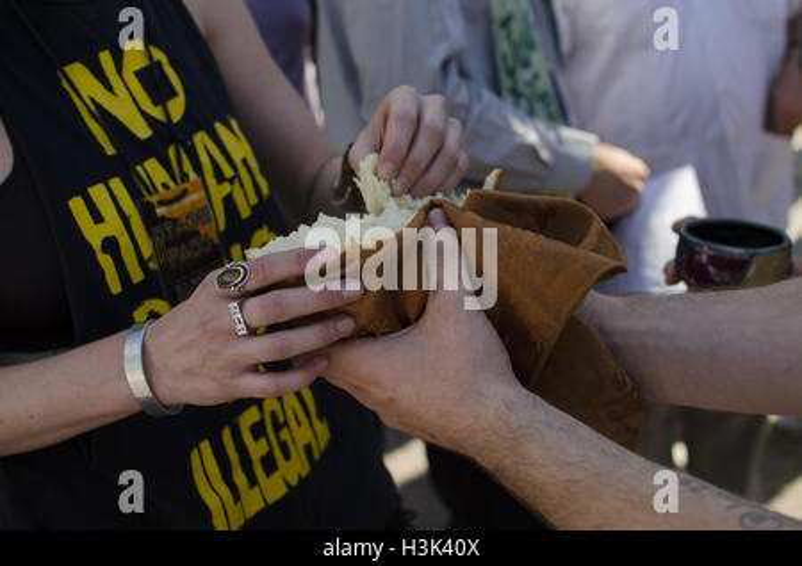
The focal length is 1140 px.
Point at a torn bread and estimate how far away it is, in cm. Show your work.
Location: (375, 214)
Endpoints: (248, 253), (499, 169)
Apparent size = sqrt((499 - 248)^2 + (253 - 169)^2) = 265 px
Real size: about 21.2 cm
Depth = focal length * real size / apparent size = 1140 * 21.2 / 265 = 91.2 cm
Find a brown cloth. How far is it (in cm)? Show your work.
Location: (535, 301)
Endpoints: (432, 202), (642, 408)
Apparent size = sqrt((642 - 432)^2 + (408 - 202)^2) = 294 px
Real size: about 21.9 cm
Depth = focal length * real size / apparent size = 1140 * 21.9 / 294 = 84.9 cm
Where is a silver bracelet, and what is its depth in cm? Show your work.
Location: (139, 374)
Endpoints: (129, 331), (157, 417)
Apparent size = sqrt((157 - 129)^2 + (417 - 331)^2) = 90 px
Real size: about 6.5 cm
Depth = focal length * real size / apparent size = 1140 * 6.5 / 90 = 82.3 cm
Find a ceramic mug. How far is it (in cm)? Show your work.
Location: (731, 253)
Endpoints: (678, 253), (790, 255)
Apparent size = sqrt((790 - 678)^2 + (255 - 253)^2) = 112 px
Real size: about 9.7 cm
Depth = focal length * real size / apparent size = 1140 * 9.7 / 112 = 98.7 cm
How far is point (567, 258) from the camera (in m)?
0.815
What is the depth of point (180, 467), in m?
0.884
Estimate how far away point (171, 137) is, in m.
0.922
